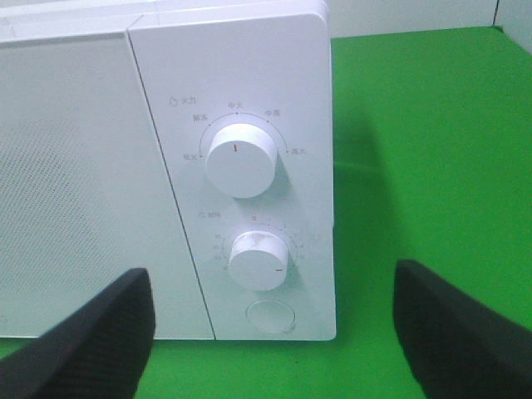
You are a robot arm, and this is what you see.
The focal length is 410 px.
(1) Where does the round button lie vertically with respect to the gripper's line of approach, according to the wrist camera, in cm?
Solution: 12cm down.
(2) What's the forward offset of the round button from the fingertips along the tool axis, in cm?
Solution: 15cm.
